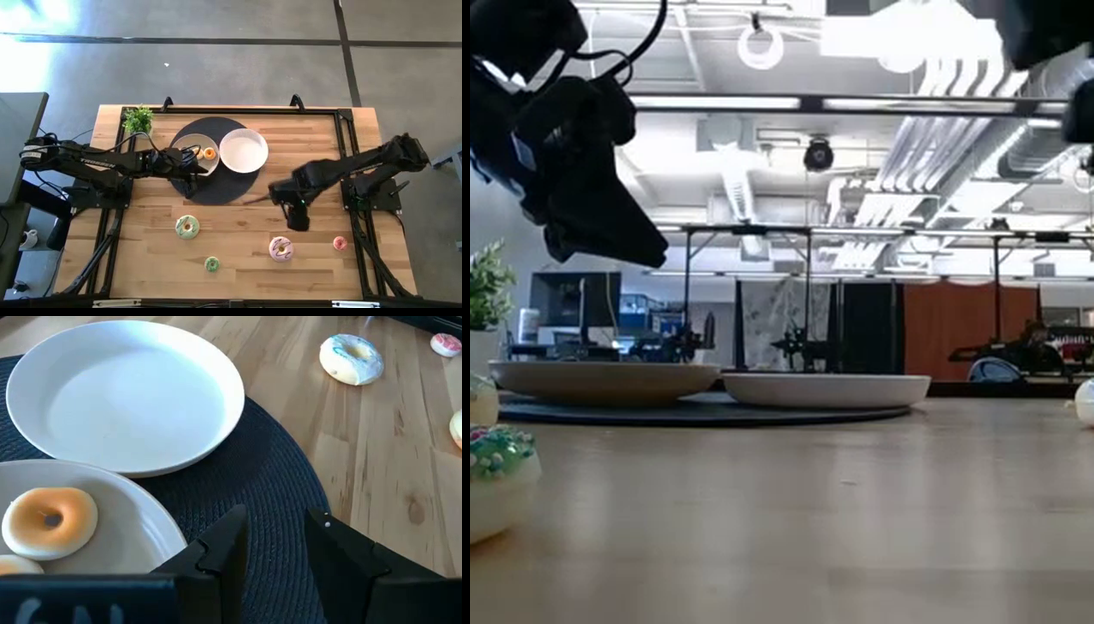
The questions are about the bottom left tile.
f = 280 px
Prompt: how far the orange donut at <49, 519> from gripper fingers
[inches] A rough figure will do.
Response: 6 in

